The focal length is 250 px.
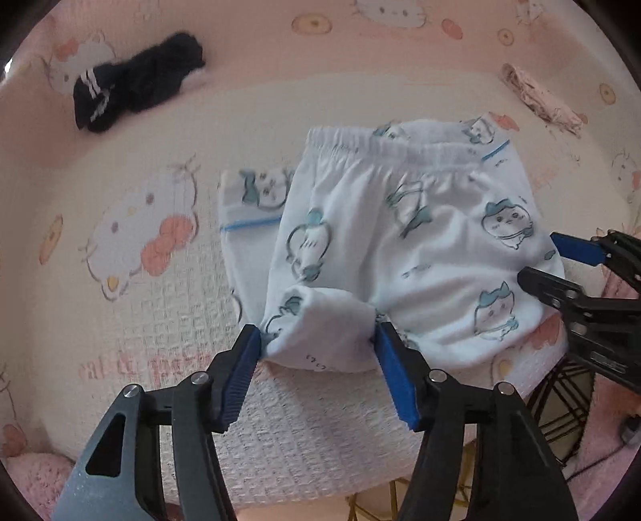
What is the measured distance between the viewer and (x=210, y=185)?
0.631 feet

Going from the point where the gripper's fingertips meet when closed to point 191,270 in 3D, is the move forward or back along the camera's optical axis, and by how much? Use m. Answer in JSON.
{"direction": "forward", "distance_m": 0.038}

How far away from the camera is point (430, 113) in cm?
22.9

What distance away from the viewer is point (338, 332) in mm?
119

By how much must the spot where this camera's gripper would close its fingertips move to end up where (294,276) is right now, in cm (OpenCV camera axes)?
(-1.4, -3.1, 0.8)

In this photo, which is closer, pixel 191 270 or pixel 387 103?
pixel 191 270

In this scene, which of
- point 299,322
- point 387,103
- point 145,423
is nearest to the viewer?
point 145,423

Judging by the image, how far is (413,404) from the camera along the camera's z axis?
67mm

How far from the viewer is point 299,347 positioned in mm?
117

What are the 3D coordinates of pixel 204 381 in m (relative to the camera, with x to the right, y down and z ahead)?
(-0.040, 0.039, 0.073)

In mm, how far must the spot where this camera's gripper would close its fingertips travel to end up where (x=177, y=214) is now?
156

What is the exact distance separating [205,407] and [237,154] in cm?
20.9

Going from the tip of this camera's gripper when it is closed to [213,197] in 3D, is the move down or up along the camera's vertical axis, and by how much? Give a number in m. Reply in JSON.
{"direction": "up", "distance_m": 0.095}

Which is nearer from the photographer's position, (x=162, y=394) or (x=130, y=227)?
(x=162, y=394)

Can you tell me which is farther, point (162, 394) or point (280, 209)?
point (280, 209)

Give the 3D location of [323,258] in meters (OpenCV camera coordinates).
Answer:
(0.003, -0.006, 0.141)

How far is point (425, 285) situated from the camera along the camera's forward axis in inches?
5.57

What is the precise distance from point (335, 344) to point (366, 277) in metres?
0.048

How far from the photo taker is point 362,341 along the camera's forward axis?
0.124 metres

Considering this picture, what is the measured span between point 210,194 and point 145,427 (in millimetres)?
182

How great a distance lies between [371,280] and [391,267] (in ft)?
0.052

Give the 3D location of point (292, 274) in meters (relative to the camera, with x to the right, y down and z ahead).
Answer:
(-0.015, 0.003, 0.140)

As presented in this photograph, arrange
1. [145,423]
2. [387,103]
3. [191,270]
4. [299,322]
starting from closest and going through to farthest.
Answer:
[145,423], [299,322], [191,270], [387,103]

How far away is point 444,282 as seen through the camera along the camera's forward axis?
5.50 inches

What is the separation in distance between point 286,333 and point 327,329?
0.77 inches

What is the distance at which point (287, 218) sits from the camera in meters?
0.156
